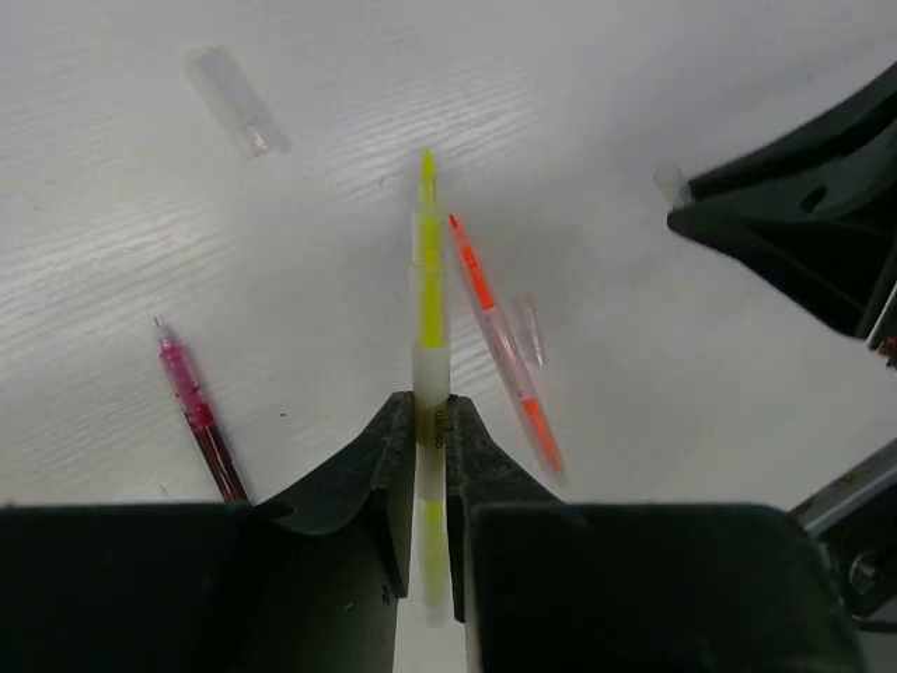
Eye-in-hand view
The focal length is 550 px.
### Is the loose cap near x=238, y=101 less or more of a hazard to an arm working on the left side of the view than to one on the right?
More.

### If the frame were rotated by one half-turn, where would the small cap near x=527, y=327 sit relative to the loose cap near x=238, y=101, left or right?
Left.

